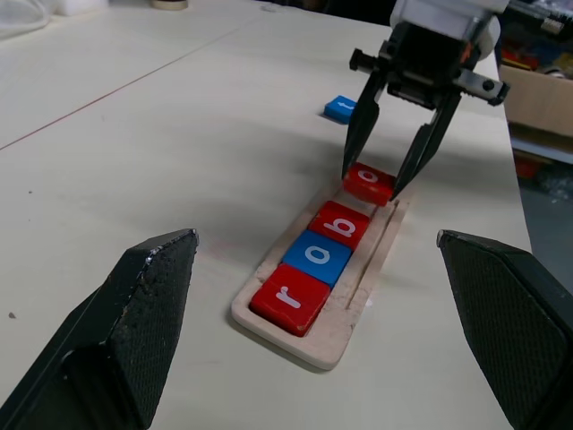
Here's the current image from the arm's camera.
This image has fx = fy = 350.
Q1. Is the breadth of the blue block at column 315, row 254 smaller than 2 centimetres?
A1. no

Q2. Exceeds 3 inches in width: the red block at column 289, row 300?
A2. no

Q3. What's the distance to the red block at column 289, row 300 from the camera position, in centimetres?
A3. ~17.5 centimetres

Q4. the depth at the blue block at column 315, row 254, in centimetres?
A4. ~20.0 centimetres

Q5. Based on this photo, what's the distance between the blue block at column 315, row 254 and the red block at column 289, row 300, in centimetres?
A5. ~3.5 centimetres

